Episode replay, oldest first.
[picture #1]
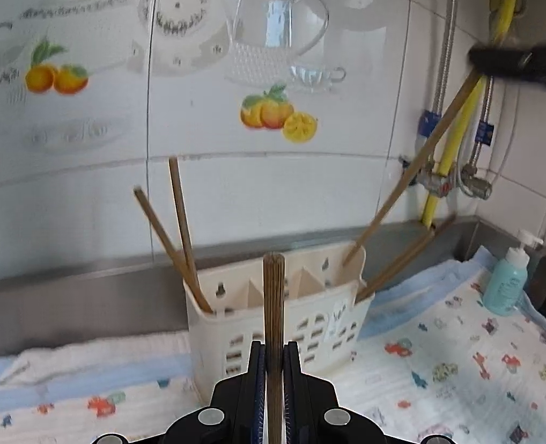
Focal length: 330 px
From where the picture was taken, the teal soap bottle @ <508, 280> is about 474 mm away.
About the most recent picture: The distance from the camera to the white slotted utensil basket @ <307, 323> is 283 mm.
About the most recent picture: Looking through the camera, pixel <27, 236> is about 285 mm away.
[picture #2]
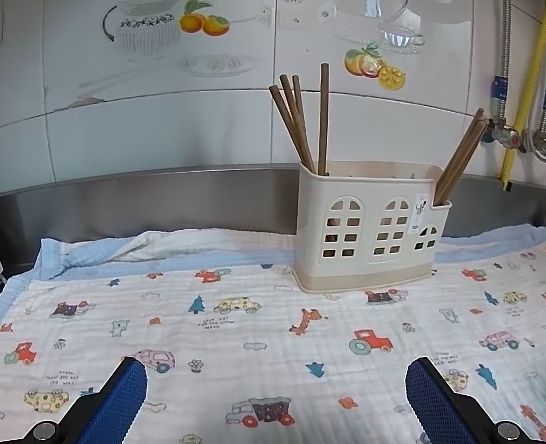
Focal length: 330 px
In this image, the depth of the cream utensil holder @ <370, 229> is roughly 355 mm.
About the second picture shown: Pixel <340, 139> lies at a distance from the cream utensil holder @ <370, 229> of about 177 mm.
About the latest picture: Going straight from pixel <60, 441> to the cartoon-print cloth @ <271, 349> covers 255 mm.
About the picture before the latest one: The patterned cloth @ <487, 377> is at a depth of 351 mm.
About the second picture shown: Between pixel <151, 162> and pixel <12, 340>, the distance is 299 mm.
